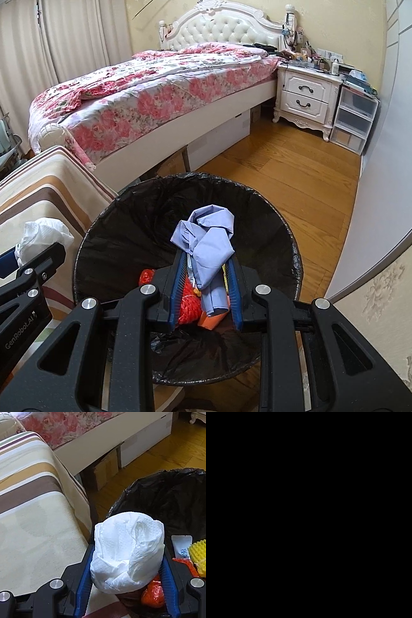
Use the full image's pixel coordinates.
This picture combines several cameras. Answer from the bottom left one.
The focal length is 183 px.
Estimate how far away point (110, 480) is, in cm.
110.6
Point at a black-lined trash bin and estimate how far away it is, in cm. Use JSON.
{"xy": [197, 494], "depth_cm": 30.9}
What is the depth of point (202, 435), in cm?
147.8
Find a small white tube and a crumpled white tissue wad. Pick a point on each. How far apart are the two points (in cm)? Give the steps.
Small white tube: at (181, 543), depth ≈ 33.4 cm
Crumpled white tissue wad: at (128, 550), depth ≈ 9.4 cm
Difference in the image plane ≈ 11.8 cm
Depth difference = 33.4 - 9.4 = 24.0 cm
Total distance = √(difference in the image plane² + depth difference²) = √(11.8² + 24.0²) = 26.7 cm
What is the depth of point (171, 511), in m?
0.331
